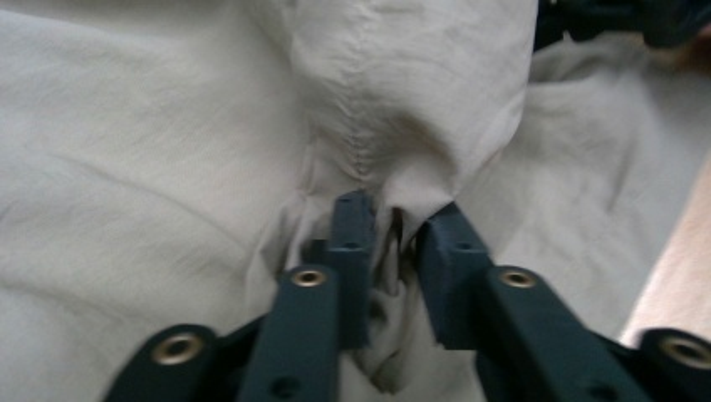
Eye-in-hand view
camera-to-point (378, 61) distance: 8.4 cm
closer to camera (point (232, 123) vs point (124, 352)): Point (124, 352)
point (200, 262) z-depth: 13.4 cm
point (592, 118) distance to camera: 16.7 cm
point (134, 327)-point (515, 268) closer to camera: Point (515, 268)
